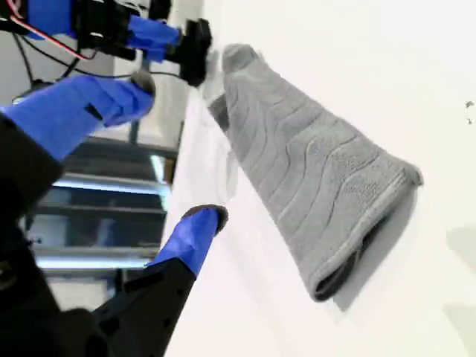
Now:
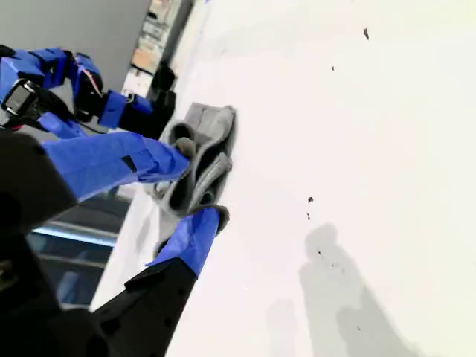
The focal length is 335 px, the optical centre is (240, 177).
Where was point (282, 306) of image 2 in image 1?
[460, 206]
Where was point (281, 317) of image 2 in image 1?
[462, 216]
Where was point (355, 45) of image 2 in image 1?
out of view
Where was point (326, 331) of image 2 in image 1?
out of view
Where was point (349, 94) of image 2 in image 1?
out of view
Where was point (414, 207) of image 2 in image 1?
out of view
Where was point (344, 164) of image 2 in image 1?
out of view
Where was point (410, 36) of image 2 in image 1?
out of view
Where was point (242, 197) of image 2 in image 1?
[369, 117]
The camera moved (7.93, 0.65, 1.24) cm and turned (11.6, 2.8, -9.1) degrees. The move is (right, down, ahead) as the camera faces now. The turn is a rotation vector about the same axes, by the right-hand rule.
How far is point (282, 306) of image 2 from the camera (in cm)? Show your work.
Same point in image 1: (460, 206)
Lens distortion: small
With the camera's turn undone = (460, 206) rotated by (-11.6, -2.8, 9.1) degrees = (435, 309)
Shift in x = 435 - 282 = 153 px
Pixels from centre = 435 - 240 = 195 px
Depth = (focal length · move right - pixels from centre · move ahead) / shift = (335 · 7.93 - 195 · 1.24) / 153 = (2656.55 - 241.8) / 153 = 2414.75 / 153 = 15.8 cm
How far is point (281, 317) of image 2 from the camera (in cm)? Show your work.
Same point in image 1: (462, 216)
Lens distortion: small
With the camera's turn undone = (462, 216) rotated by (-11.6, -2.8, 9.1) degrees = (436, 320)
Shift in x = 436 - 281 = 155 px
Pixels from centre = 436 - 240 = 196 px
Depth = (focal length · move right - pixels from centre · move ahead) / shift = (335 · 7.93 - 196 · 1.24) / 155 = (2656.55 - 243.04) / 155 = 2413.51 / 155 = 15.6 cm
